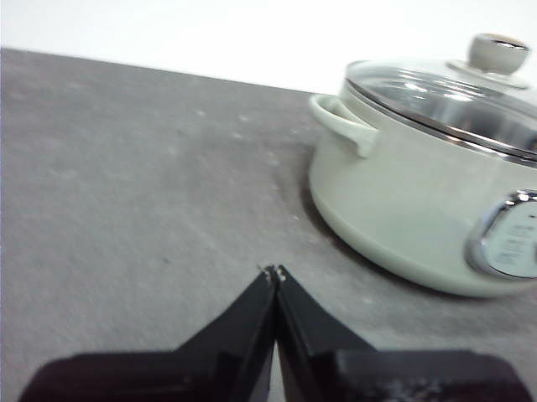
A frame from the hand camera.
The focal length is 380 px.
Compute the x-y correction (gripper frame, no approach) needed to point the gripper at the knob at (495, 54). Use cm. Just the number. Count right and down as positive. (+17.8, -7.6)
